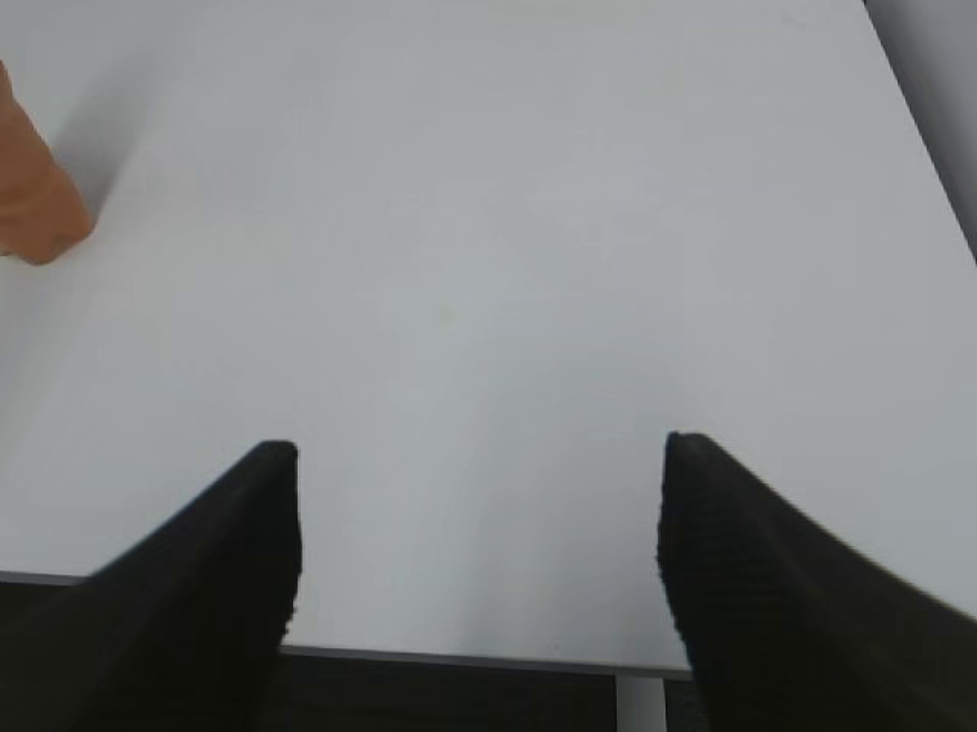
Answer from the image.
Input: With x increasing rightward, is the step dx from the image centre to the bottle at 46,220 positive?
Output: No
Input: Suppose two grippers wait at opposite side edges of the image. Which one, right or left, has the shorter reach to the bottle at 46,220?
Output: Left
